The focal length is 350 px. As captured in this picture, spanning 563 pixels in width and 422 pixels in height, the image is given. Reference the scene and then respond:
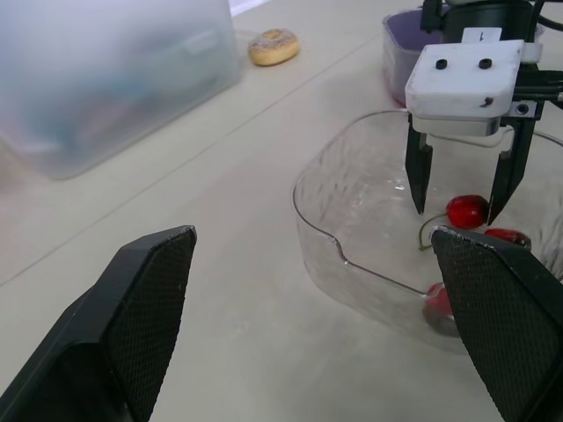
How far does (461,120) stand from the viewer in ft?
0.499

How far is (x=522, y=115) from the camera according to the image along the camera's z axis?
17.8 centimetres

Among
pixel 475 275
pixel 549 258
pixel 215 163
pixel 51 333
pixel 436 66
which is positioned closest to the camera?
pixel 51 333

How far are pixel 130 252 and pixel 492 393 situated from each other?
0.270ft

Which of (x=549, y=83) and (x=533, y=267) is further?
(x=549, y=83)

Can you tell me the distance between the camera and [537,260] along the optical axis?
70 millimetres

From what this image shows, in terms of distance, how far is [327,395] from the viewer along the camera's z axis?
19.5 centimetres

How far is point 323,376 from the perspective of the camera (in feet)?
0.667

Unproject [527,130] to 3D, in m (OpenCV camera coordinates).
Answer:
(0.134, -0.045, 0.188)

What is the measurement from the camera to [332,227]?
0.950 feet

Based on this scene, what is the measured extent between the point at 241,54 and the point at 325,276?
497mm

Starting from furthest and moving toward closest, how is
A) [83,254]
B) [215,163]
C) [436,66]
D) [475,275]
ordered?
[215,163]
[83,254]
[436,66]
[475,275]

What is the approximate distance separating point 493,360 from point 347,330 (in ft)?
0.515

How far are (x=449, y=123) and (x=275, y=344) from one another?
16.3cm

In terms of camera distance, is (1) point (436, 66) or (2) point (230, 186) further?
(2) point (230, 186)

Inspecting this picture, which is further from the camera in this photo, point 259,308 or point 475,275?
point 259,308

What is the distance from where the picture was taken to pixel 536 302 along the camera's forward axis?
0.199 feet

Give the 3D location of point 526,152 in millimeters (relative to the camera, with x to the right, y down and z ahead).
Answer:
(143, -35, 201)

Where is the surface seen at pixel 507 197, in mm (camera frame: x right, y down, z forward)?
(146, -9, 223)

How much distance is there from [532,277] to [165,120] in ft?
1.556

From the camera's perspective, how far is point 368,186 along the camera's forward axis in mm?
319

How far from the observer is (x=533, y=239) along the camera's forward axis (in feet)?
0.786

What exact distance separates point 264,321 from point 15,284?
0.752ft
